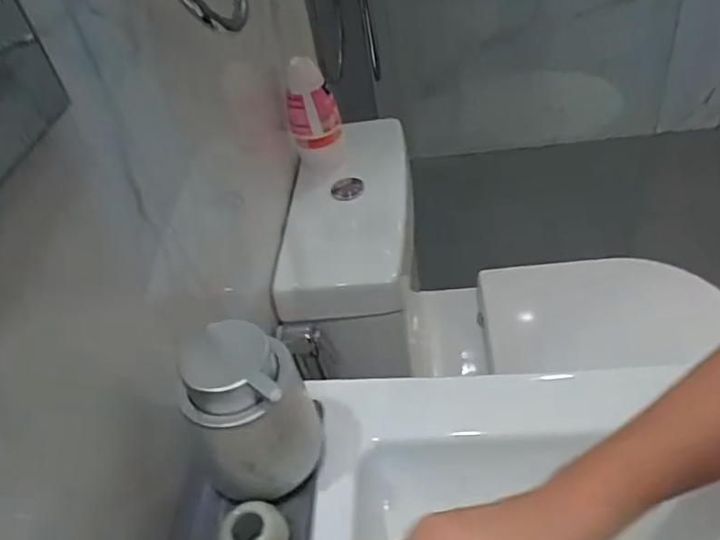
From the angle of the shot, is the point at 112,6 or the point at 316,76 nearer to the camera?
the point at 112,6

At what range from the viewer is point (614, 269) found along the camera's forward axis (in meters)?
1.178

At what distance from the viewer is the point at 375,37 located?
2.055 meters

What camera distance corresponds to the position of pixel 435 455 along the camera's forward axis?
18.59 inches

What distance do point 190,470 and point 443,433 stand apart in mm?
196

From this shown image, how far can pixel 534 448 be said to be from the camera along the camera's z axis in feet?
1.524

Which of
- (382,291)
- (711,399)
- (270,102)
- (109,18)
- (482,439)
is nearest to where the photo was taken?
(711,399)

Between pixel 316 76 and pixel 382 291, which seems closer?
pixel 382 291

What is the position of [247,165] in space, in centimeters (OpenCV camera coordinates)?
(-14.8, -13.8, 79.2)

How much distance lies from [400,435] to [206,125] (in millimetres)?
463

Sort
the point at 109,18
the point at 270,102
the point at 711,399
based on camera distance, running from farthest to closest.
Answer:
the point at 270,102 > the point at 109,18 > the point at 711,399

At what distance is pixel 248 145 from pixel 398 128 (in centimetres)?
31.3

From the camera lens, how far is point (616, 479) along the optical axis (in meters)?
0.282

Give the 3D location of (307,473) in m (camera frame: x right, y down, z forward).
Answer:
(-0.038, 0.151, 0.444)

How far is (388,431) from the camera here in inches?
19.05

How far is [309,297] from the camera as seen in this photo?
716 mm

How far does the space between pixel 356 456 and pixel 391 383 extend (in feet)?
0.237

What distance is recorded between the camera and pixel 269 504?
1.337 feet

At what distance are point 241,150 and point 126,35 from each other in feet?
1.167

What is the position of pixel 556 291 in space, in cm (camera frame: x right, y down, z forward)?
(41.3, 4.5, 123.2)

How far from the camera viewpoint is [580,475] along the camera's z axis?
0.288 metres

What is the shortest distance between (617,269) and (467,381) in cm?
80.0

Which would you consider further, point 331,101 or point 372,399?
point 331,101
